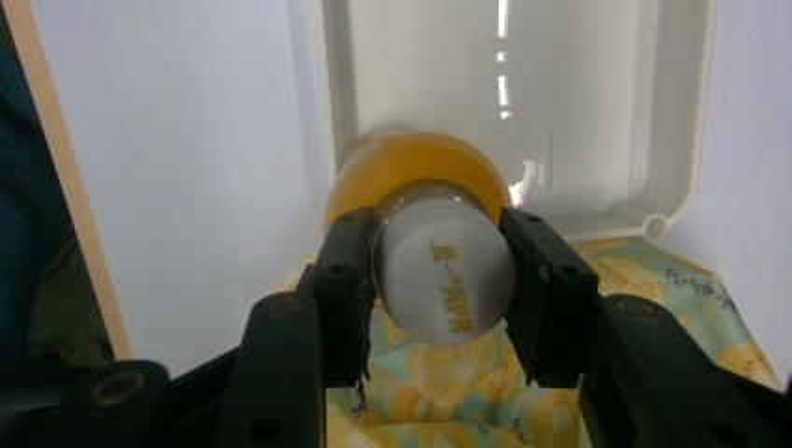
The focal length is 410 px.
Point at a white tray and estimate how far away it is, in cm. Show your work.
Position in the image: (563, 81)
Endpoints: (329, 120), (701, 120)
Size in pixels = 701 - 329 = 372 px
Physical size ≈ 20.8 cm
Depth = focal length * physical size / size in pixels = 410 * 20.8 / 372 = 22.9 cm
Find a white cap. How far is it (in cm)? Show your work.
Position in the image: (443, 254)
Endpoints: (411, 204), (477, 336)
Size in pixels = sqrt((477 - 411)^2 + (336 - 204)^2) = 148 px
Physical size ≈ 3.3 cm
Depth = focal length * physical size / size in pixels = 410 * 3.3 / 148 = 9.1 cm
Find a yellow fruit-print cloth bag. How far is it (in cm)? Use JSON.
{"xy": [449, 396], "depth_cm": 18.7}
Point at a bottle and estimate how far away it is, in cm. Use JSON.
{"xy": [417, 174], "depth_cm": 12.2}
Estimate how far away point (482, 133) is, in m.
0.246
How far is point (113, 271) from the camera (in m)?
0.248
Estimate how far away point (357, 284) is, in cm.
7.7
